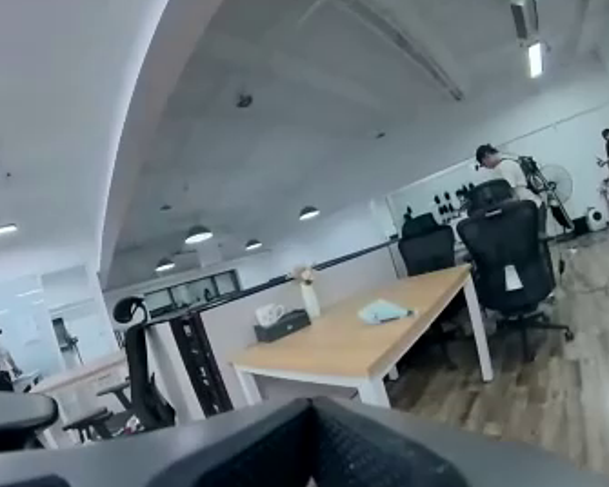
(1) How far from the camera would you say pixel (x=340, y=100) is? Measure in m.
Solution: 4.193 meters
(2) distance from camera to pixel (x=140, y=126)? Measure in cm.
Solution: 147.2 centimeters
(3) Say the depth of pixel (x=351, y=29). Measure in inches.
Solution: 108.2 inches
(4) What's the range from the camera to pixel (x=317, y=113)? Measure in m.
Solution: 4.392 meters
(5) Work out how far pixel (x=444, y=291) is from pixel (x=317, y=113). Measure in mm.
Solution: 4119 millimeters
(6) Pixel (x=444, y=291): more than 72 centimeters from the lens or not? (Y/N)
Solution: Y
